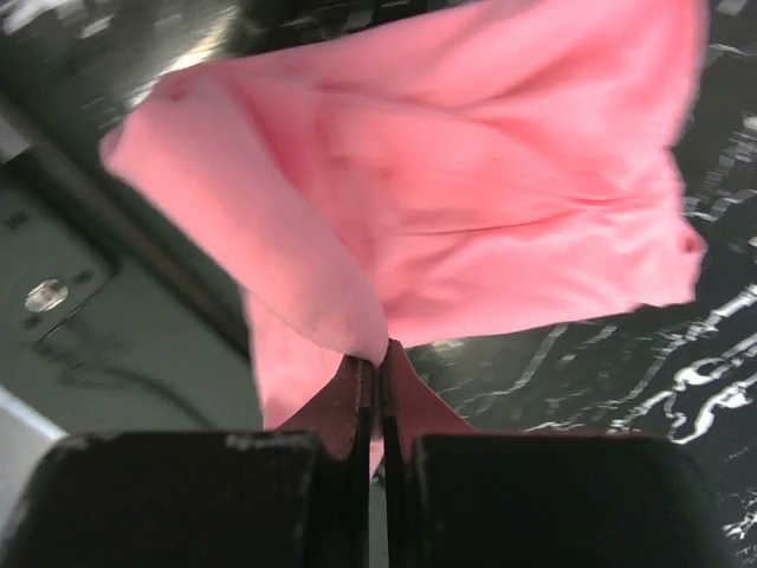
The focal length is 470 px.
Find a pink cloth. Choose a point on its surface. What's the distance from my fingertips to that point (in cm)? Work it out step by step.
Where the fingertips would meet: pixel (377, 349), depth ~ 14.9 cm
Pink cloth: pixel (455, 172), depth ~ 24.4 cm
Ahead = object depth - fingertip depth = 24.4 - 14.9 = 9.5 cm
Right of the fingertips ~ 4.0 cm
Down from the fingertips ~ -8.1 cm
Total distance = sqrt(ahead**2 + right**2 + down**2) = sqrt(9.5**2 + 4.0**2 + (-8.1)**2) = 13.1 cm
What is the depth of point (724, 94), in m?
0.26
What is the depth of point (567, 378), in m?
0.32
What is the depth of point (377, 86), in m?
0.23
